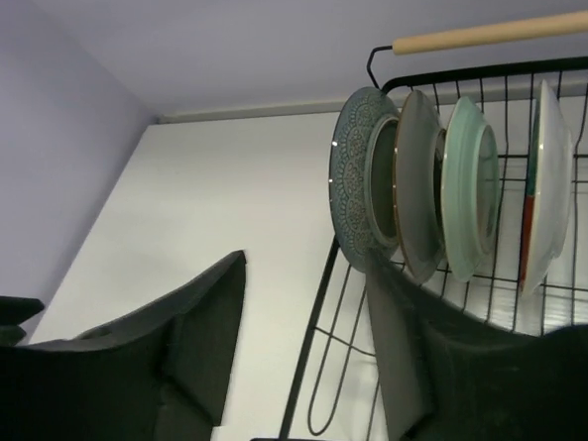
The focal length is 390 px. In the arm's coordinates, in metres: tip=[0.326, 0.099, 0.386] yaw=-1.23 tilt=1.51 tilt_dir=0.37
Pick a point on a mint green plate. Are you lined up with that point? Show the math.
Mint green plate: at (470, 187)
Where the gripper would land if it went straight down: (446, 404)
Offset right in the picture ≈ 0.073 m
Offset up in the picture ≈ 0.143 m
Picture right, in the arm's axes = (cos(yaw), sin(yaw)) = (cos(-1.23), sin(-1.23)) = (0.334, -0.942)
Picture up, in the arm's axes = (-sin(yaw), cos(yaw)) = (0.942, 0.334)
Move = offset right · picture right + offset up · picture up = 0.073 · (0.334, -0.942) + 0.143 · (0.942, 0.334) = (0.159, -0.021) m
Goal = tip + move = (0.326, 0.099) + (0.159, -0.021) = (0.485, 0.078) m
Length of the move = √(0.159² + (-0.021)²) = 0.160 m
Lined up (within 0.02 m)? 0.160 ≥ 0.02, so no
